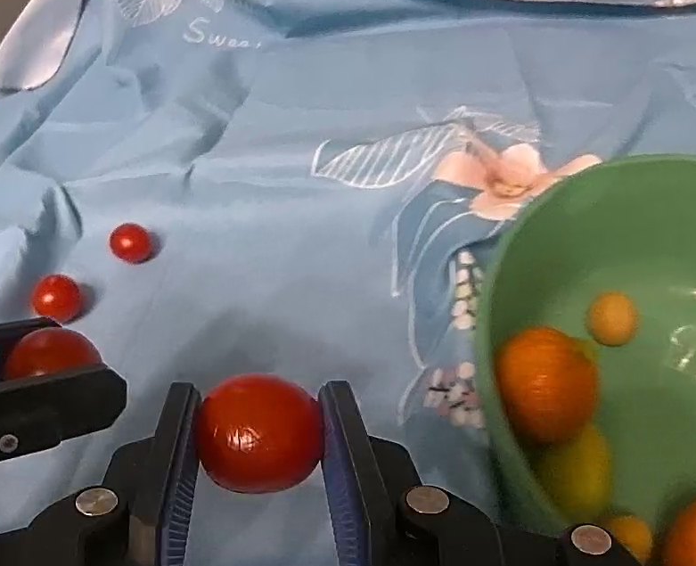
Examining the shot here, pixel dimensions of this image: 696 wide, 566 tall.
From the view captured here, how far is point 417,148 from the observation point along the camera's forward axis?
0.328m

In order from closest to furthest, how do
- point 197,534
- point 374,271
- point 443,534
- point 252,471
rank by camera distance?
1. point 443,534
2. point 252,471
3. point 197,534
4. point 374,271

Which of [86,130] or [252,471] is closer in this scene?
[252,471]

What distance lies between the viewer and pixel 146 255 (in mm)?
331

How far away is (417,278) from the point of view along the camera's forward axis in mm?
281

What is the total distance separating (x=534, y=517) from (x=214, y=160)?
28.8cm

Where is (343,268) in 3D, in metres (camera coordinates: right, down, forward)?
(-0.002, -0.008, 0.309)

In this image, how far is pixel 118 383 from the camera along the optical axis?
132 mm

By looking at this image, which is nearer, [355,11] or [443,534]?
[443,534]

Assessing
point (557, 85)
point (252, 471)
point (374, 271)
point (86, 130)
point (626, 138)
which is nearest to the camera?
point (252, 471)

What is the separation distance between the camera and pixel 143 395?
10.43 inches

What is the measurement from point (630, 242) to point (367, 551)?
0.224 metres

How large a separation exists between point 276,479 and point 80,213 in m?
0.325

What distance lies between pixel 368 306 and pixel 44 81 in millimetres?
558

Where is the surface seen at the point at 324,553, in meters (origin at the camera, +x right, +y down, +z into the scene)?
(-0.006, 0.106, 0.198)

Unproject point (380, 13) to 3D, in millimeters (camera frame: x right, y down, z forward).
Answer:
(41, -279, 526)

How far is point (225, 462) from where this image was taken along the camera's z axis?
0.104 m

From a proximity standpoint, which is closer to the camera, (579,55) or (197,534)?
(197,534)

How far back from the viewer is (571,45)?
452 mm

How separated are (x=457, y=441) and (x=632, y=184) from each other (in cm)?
14.0

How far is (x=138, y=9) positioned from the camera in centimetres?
52.0

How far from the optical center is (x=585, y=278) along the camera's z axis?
0.249 m

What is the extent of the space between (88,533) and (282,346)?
21.2cm
